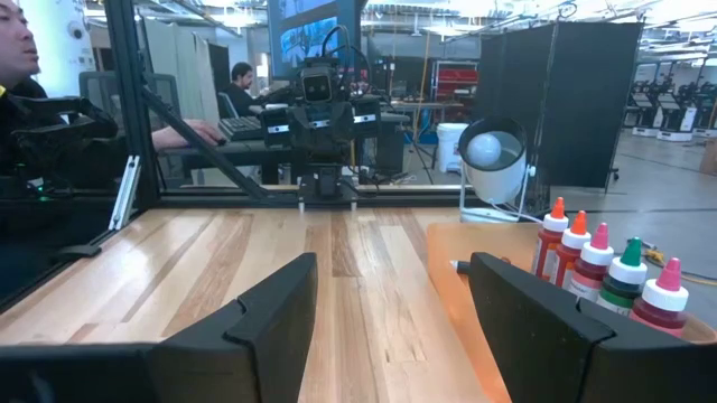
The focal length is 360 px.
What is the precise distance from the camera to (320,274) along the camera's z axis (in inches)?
19.62

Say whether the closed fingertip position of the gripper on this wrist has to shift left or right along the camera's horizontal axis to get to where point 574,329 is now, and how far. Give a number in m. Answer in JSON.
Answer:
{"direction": "right", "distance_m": 0.026}

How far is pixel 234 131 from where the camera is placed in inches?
46.35

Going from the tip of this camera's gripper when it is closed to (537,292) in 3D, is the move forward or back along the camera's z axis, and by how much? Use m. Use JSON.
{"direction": "back", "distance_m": 0.032}

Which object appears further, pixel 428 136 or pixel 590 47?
pixel 428 136

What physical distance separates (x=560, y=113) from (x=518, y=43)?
0.812 meters

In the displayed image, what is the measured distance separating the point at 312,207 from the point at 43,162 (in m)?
0.539

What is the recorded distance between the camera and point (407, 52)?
13.558 feet

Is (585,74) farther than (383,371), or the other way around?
(585,74)

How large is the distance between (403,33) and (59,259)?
4194 mm

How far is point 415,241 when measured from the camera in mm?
608

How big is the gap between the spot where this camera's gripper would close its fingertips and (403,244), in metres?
0.494

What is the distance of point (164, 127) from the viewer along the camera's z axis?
786mm

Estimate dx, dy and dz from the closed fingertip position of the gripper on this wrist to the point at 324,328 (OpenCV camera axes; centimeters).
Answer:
(-4.8, 11.5, 28.0)

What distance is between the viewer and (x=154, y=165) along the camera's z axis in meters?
0.722

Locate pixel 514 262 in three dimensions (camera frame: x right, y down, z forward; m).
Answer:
(0.222, 0.084, 0.520)

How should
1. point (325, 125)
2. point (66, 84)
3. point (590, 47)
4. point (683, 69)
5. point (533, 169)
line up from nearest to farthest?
point (325, 125) → point (533, 169) → point (66, 84) → point (590, 47) → point (683, 69)

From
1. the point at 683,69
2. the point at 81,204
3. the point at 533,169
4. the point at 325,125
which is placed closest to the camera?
the point at 325,125

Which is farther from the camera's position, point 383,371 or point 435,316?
point 435,316

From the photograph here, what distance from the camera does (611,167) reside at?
11.905 feet

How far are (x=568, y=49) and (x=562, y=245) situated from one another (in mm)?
3674

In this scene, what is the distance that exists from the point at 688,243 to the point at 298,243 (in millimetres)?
3275

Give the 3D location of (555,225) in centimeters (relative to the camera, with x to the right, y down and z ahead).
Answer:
(23.9, 2.7, 44.4)

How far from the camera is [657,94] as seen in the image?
4.528 meters

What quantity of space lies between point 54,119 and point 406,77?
3.846 m

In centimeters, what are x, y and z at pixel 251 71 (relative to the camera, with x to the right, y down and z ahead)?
(-100.6, -123.2, 337.5)

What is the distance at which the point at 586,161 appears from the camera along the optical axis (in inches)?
143.08
